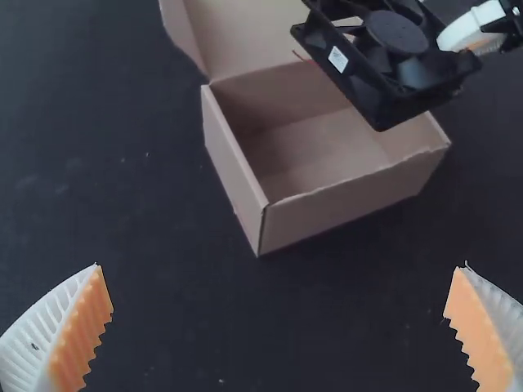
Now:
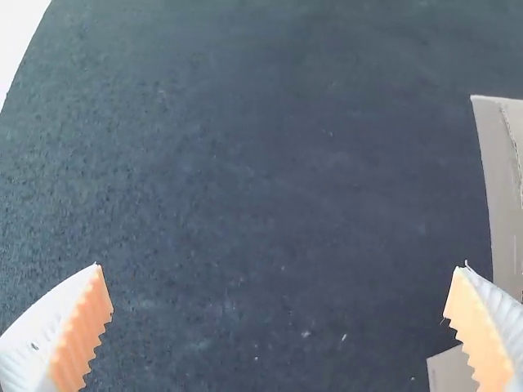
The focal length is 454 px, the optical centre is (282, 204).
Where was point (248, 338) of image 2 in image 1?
[89, 174]
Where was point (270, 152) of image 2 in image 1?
[85, 77]
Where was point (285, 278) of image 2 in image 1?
[104, 135]
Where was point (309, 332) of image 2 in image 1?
[124, 158]
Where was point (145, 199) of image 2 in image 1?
[19, 128]
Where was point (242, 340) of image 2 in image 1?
[86, 177]
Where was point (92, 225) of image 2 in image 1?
out of view
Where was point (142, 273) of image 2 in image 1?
[23, 165]
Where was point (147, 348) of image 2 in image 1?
[33, 204]
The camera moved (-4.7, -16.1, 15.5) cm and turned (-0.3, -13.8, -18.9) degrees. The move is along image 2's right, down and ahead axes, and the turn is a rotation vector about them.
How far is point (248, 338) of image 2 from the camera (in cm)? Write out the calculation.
Same point in image 1: (89, 174)
Lens distortion: too large to triangulate
Estimated depth: about 28.0 cm
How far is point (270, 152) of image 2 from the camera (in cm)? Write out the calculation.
Same point in image 1: (85, 77)
Lens distortion: too large to triangulate
Estimated depth: about 34.7 cm
